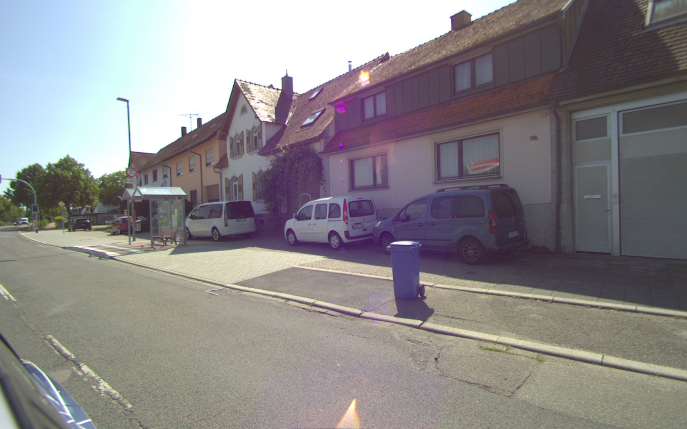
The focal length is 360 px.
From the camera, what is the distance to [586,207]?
9007mm

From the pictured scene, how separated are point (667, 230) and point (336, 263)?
7514 millimetres

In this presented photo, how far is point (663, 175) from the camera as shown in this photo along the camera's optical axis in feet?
25.9

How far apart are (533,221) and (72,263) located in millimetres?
14812

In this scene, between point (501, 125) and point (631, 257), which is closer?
point (631, 257)

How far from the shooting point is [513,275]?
22.8ft

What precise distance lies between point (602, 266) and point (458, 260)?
2824 mm

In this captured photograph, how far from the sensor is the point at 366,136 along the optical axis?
14.1 m

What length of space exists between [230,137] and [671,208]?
22389mm

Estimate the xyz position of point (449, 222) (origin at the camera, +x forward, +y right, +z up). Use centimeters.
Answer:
(892, 279, -22)

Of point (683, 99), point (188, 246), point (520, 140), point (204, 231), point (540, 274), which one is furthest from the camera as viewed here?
point (204, 231)

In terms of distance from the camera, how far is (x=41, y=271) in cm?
1034

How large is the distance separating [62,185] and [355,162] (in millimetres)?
66048

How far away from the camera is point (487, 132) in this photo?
10706 mm

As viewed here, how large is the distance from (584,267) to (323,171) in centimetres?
1139

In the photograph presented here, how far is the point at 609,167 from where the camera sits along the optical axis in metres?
8.59

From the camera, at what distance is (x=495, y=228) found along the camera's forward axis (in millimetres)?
8050

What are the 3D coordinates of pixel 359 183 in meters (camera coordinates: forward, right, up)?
(15.41, 0.90, 1.26)

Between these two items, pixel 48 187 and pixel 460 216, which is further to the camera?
pixel 48 187

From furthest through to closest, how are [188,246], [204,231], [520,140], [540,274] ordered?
[204,231] > [188,246] > [520,140] > [540,274]

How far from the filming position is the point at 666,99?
25.7 feet

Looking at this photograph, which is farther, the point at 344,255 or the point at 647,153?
the point at 344,255

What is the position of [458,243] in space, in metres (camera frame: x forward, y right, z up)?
(8.78, 2.96, -0.74)
